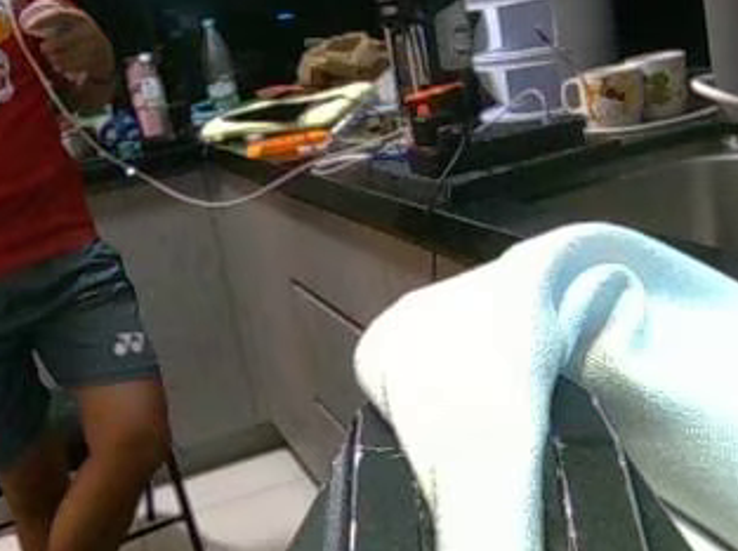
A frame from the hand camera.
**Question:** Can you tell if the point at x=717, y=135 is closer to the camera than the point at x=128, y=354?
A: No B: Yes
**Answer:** B

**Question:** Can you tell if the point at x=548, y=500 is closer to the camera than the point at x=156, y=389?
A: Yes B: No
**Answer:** A

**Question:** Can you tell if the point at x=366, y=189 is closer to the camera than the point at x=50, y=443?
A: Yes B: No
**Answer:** A

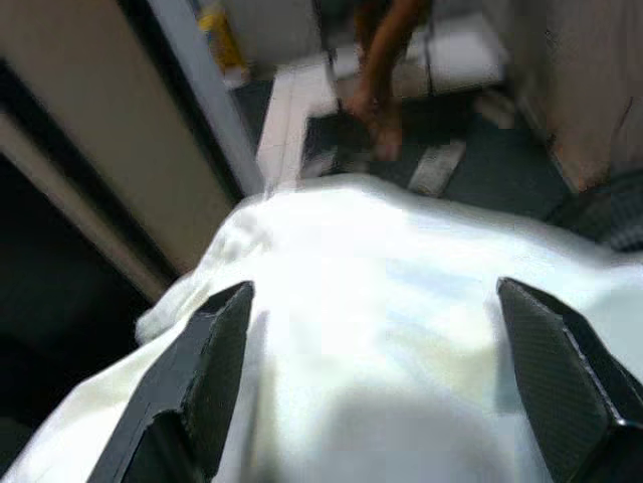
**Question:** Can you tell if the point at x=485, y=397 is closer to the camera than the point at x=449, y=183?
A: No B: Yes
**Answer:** B

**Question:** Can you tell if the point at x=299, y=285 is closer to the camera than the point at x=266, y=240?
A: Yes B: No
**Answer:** A

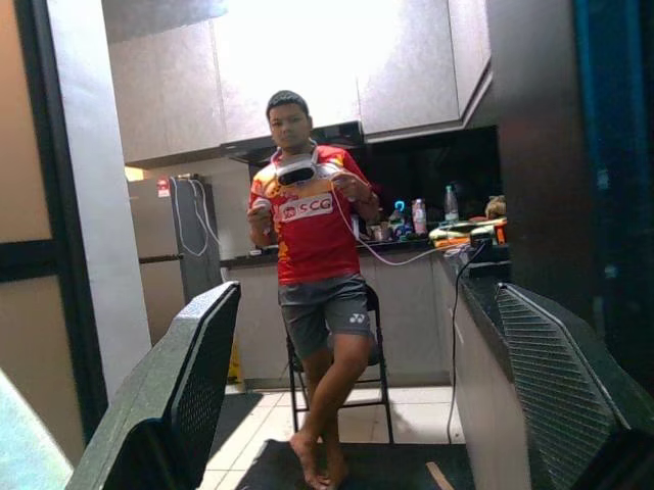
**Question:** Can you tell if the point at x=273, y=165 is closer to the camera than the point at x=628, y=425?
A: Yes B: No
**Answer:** B

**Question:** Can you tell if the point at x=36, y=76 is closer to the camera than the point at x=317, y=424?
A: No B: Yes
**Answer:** B

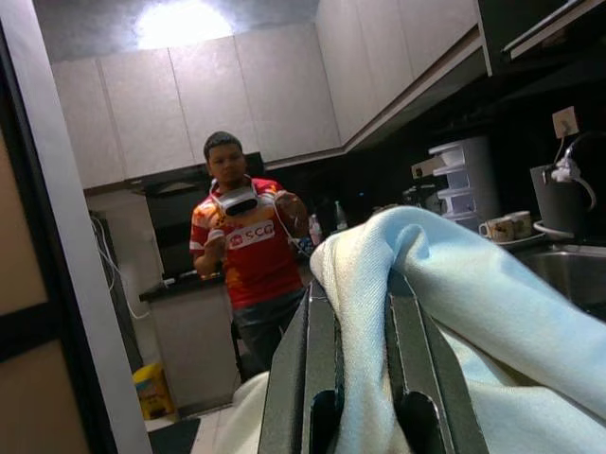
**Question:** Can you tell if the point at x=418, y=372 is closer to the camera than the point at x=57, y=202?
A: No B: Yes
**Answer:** B

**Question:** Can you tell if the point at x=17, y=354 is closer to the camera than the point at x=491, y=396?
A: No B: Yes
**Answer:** A

